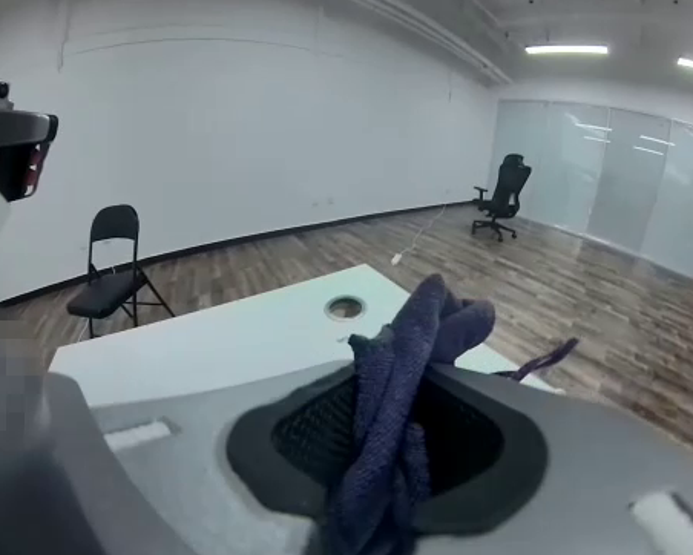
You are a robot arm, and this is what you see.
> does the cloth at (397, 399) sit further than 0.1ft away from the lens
Yes.
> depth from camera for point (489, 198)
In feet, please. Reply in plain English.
Roughly 13.0ft from the viewpoint.
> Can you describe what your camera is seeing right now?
A twisted dark purple cloth sits in front of a dark opening in a grey surface near the camera, with a white table, a black folding chair and a black office chair in a mostly empty room with a wood-look floor.
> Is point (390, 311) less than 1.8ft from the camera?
Yes.
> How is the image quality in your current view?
The room is evenly lit and mostly clear, though the image is a bit soft with wide-angle distortion and blur close to the camera.
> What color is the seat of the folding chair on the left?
Black
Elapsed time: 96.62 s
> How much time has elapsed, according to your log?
The elapsed time is 96.62 s.
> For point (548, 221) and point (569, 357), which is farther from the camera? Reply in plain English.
Looks like point (548, 221).
